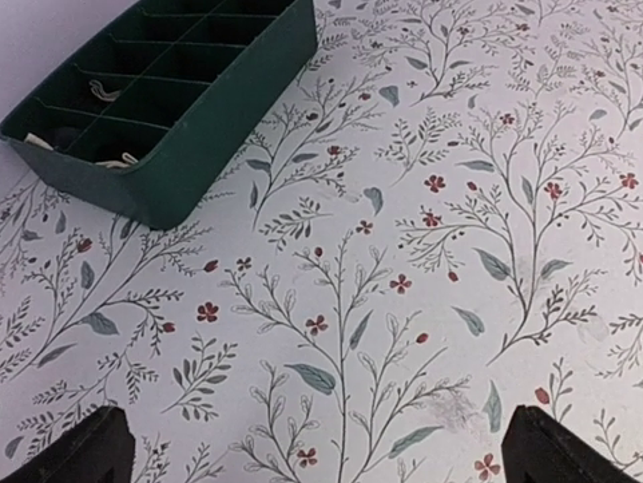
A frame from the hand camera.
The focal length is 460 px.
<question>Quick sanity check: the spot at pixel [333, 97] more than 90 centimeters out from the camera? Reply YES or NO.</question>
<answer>NO</answer>
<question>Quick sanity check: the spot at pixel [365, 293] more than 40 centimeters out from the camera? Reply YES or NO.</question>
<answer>NO</answer>
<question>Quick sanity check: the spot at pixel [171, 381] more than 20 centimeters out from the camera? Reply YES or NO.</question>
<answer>YES</answer>
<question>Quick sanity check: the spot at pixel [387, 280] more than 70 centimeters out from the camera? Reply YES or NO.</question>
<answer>NO</answer>
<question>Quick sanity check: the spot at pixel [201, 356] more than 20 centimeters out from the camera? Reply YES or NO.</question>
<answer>YES</answer>
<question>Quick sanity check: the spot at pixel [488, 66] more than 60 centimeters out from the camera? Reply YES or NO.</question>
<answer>NO</answer>
